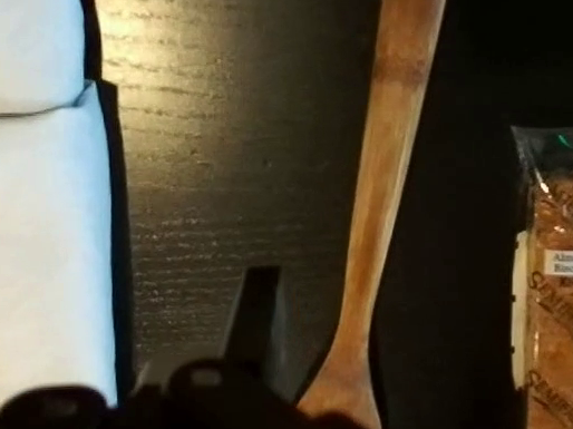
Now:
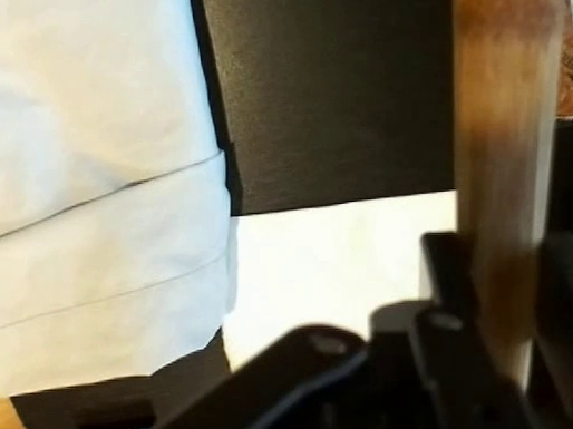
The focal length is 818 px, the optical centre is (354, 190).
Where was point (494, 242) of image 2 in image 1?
moved
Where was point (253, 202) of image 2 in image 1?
out of view
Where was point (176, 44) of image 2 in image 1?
[82, 305]
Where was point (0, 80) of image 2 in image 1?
out of view
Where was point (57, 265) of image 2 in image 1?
out of view
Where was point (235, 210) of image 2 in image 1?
out of view
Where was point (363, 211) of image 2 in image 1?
out of view
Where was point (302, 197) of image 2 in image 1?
out of view
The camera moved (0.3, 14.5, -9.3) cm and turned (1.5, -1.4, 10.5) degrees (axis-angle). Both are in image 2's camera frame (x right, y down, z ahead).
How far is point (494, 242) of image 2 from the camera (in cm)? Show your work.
In image 1: it moved, so can't triangulate
Depth ≈ 15.6 cm
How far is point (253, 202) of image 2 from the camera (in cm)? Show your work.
In image 1: out of view, so can't triangulate
Depth ≈ 46.3 cm
